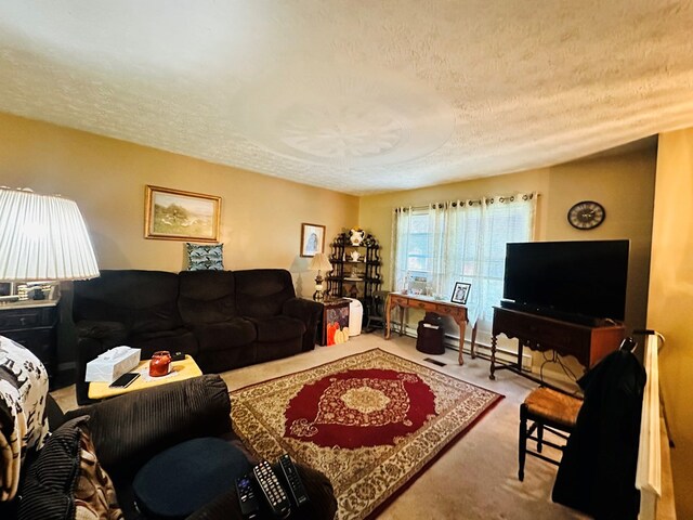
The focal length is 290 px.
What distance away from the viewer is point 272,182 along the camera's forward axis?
4.27 metres

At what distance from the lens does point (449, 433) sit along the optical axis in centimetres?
211

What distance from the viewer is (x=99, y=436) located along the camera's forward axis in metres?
1.08

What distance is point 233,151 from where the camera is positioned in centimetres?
321

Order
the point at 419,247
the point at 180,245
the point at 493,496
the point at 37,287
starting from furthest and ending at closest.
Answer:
the point at 419,247
the point at 180,245
the point at 37,287
the point at 493,496

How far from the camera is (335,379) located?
9.48ft

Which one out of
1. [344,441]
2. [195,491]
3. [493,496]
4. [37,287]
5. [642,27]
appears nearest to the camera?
[195,491]

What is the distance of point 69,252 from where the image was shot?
1.05 meters

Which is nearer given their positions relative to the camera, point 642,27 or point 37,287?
point 642,27

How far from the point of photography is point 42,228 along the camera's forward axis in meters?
0.99

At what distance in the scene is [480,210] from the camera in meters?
3.82

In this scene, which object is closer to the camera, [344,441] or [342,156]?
[344,441]

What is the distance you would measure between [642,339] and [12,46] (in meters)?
4.91

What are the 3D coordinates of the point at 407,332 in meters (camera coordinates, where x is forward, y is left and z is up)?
(4.71, -0.99, -1.16)

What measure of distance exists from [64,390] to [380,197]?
459 cm

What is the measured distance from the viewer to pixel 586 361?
7.84 feet

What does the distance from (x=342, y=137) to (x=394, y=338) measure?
3052mm

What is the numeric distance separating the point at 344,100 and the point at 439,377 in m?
2.71

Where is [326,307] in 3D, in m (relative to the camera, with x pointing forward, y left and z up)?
(4.05, 0.28, -0.65)

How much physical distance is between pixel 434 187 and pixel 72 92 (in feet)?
13.2

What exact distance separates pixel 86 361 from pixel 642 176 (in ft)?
16.6

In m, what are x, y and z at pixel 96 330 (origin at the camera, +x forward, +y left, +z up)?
(2.38, 2.03, -0.58)
